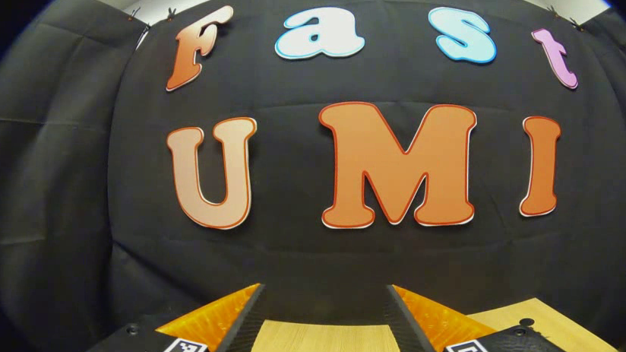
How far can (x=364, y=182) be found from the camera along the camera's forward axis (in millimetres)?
338

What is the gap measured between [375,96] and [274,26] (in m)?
0.23

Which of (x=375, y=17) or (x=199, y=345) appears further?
(x=375, y=17)

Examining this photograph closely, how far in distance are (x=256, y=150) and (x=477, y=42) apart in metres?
0.41

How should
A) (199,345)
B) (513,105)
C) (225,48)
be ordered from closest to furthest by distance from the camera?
(199,345) → (513,105) → (225,48)

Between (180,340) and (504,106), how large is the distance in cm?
44.8

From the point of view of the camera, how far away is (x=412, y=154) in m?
0.32

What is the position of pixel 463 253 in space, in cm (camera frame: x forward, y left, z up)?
(31.8, -24.2, -13.9)

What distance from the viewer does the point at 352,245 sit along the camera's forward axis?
364 millimetres

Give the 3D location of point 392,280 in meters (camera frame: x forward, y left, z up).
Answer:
(0.359, -0.133, -0.200)

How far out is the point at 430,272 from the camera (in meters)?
0.34

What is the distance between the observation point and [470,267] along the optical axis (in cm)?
31.7

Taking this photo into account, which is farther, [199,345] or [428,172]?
[428,172]

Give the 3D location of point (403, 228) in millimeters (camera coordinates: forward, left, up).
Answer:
(337, -136, -88)

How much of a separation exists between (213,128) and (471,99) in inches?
16.25

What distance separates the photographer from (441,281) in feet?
1.10

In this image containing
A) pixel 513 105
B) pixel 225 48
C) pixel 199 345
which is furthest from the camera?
pixel 225 48

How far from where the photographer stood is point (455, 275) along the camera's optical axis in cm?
32.6

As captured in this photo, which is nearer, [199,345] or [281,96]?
[199,345]

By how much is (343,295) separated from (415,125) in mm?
349

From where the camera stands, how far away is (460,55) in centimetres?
27.7

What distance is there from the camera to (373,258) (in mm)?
359

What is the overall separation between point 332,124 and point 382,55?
143 mm
